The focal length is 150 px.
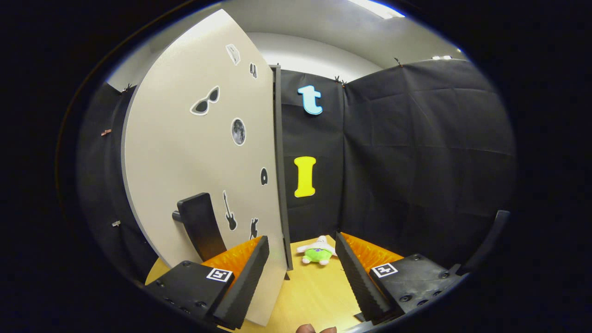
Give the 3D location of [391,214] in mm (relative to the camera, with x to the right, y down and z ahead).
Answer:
(628, 330, 876)

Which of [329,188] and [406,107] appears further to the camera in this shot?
[329,188]

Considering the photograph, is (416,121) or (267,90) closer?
(267,90)

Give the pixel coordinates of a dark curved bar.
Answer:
(486, 240)

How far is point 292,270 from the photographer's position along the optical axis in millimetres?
626

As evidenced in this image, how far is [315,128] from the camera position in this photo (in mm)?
1084

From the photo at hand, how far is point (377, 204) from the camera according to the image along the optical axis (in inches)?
39.22

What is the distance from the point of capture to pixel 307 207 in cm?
114.9

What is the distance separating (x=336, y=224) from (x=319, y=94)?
1313mm

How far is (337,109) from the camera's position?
1.159m

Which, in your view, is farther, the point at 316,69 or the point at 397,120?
the point at 316,69

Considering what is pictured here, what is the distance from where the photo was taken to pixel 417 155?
26.45 inches

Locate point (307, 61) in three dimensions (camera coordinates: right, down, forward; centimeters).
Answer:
(6.7, -114.1, 100.8)

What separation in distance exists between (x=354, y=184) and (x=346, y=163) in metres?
0.205

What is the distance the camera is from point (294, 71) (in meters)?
0.947

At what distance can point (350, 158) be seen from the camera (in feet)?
3.950

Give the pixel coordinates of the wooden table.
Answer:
(310,292)

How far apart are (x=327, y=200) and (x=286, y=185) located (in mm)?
398

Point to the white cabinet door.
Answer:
(194, 152)

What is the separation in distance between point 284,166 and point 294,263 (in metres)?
0.703
